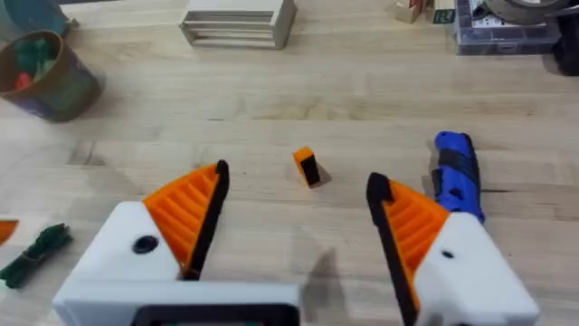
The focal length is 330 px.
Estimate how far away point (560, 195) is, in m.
0.398
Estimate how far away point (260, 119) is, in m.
0.526
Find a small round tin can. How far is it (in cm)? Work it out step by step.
Pixel: (47, 77)
Opposite edges: (15, 104), (74, 52)
Span in the image = √((74 - 15)² + (104 - 52)²) = 79 px
Actual span ≈ 12.6 cm
Distance = focal length × actual span / span in the image = 330 × 12.6 / 79 = 52.6 cm
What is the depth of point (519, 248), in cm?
38.0
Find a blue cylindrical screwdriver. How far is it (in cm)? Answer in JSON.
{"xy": [456, 175], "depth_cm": 39.3}
